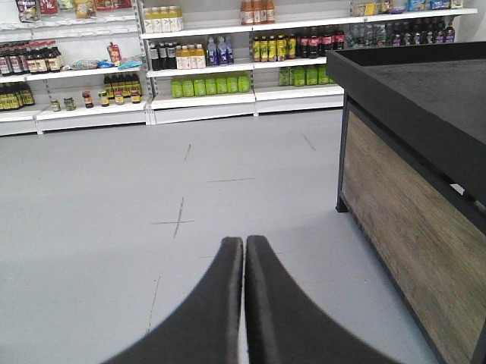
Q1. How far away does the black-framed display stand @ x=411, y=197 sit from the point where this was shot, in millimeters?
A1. 1078

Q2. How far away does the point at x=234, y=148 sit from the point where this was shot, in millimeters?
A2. 2628

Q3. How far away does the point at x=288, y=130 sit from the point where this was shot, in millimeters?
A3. 2878

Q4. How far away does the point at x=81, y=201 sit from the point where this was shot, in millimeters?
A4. 2094

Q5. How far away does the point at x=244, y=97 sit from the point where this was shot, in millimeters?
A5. 3251

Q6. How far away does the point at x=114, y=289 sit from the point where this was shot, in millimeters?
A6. 1451

